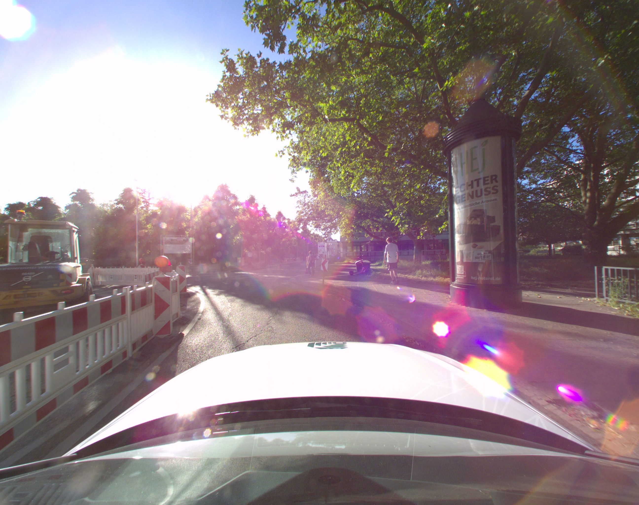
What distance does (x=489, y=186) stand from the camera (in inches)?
220

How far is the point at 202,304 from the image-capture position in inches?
298

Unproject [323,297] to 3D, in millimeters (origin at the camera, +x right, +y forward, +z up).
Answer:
(-5, 8077, -1548)

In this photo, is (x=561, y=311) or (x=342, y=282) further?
(x=342, y=282)

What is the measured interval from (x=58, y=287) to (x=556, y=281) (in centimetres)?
1654

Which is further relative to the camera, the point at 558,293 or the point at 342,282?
the point at 342,282

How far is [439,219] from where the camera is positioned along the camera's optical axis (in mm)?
7280

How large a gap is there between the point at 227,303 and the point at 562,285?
12.1m

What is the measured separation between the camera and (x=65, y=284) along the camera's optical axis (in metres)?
6.18

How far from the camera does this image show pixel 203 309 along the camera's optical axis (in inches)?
272

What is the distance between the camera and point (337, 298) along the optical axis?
767cm

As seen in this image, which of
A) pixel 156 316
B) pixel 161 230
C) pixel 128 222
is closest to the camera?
pixel 156 316

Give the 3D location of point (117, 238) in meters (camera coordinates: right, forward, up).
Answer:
(-25.07, 29.09, 1.49)

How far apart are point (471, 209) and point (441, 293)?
116 inches

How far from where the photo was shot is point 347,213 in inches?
684

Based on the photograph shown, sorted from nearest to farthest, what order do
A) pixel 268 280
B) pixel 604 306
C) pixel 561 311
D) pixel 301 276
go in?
pixel 561 311, pixel 604 306, pixel 268 280, pixel 301 276

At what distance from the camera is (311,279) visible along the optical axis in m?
13.3

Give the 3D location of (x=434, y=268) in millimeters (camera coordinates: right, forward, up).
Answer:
(6633, 14376, -1010)

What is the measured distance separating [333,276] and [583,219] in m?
13.9

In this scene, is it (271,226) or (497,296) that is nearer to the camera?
(497,296)

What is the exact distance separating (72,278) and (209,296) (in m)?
3.63

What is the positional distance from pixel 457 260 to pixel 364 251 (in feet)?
127

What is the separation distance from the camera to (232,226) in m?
27.8
